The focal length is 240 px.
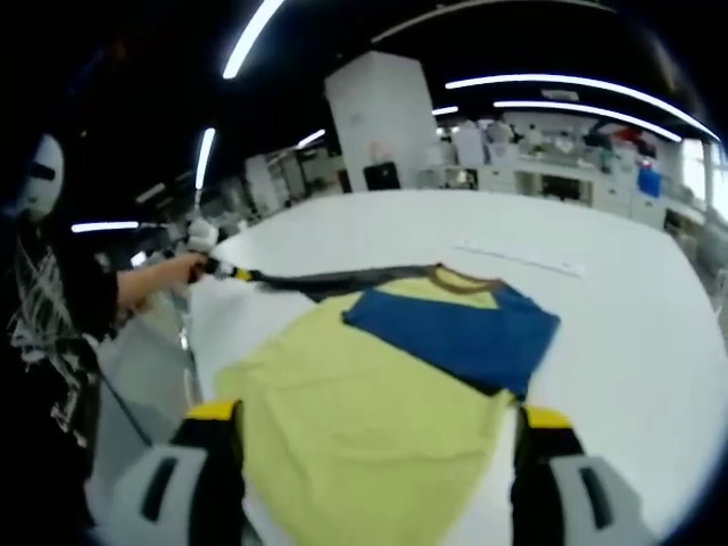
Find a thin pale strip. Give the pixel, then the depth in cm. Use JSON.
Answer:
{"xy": [518, 259], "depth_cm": 41.8}

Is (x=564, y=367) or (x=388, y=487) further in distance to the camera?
(x=564, y=367)

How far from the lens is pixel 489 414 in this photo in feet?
0.629

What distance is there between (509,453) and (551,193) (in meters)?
3.339

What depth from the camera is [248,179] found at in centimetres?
444.1

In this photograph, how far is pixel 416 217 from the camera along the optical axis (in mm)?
764

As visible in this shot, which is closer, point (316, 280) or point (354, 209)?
point (316, 280)

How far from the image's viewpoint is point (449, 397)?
0.734 ft

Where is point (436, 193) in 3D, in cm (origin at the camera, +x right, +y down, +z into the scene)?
(29.5, -48.2, 104.8)

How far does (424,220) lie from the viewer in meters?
0.729

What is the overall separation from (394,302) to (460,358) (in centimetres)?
15.5

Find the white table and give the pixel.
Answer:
(637, 341)

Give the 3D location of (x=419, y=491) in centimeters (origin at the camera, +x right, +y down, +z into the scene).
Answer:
(3.7, 16.6, 14.8)

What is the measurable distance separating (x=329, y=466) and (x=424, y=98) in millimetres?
3838

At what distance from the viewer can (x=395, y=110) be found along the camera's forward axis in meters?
2.409

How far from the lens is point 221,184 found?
4115mm

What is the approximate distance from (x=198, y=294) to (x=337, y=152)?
10.079 ft

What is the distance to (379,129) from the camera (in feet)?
8.090

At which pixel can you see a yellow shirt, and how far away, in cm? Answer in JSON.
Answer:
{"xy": [353, 421], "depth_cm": 22.5}

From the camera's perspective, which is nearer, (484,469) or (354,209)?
(484,469)
